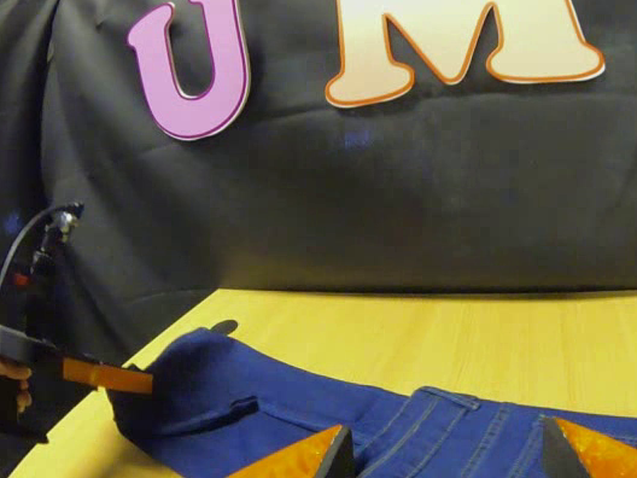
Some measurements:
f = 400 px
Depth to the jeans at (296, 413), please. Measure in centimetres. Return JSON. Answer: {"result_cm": 42.7}
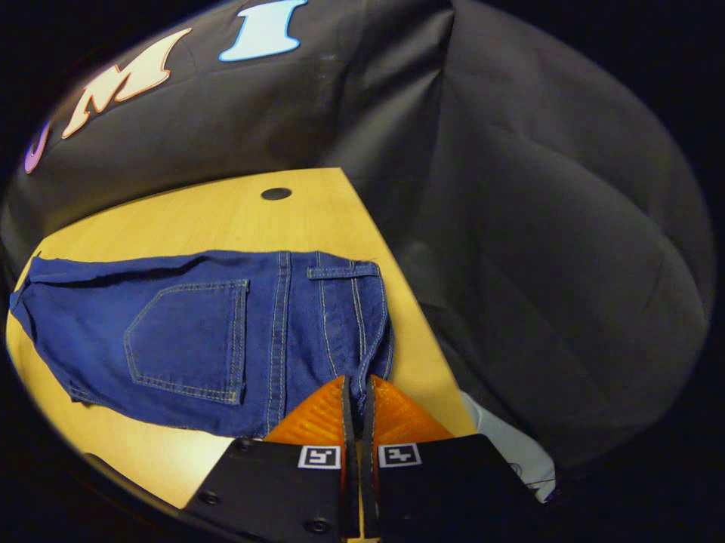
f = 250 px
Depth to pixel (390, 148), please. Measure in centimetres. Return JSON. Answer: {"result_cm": 57.7}
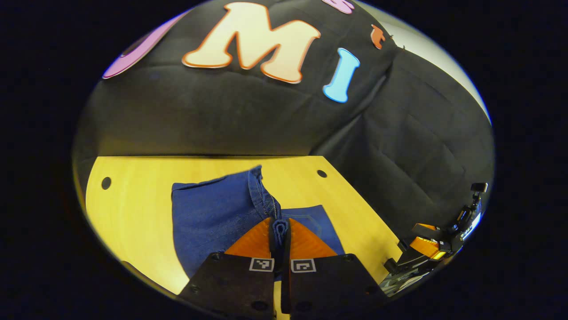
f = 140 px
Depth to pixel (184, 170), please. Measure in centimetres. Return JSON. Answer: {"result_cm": 34.7}
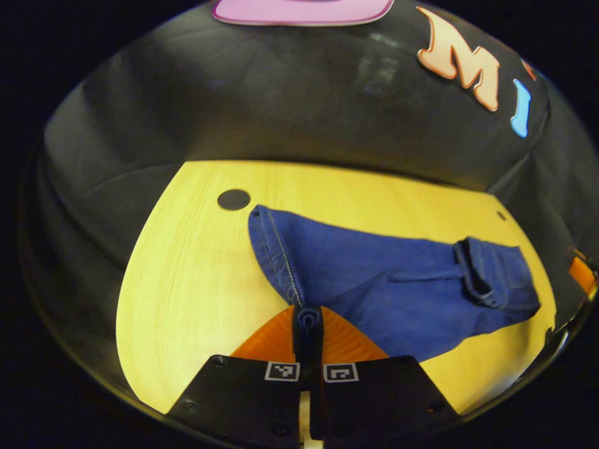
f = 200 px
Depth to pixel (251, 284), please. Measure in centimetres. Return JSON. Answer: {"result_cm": 20.8}
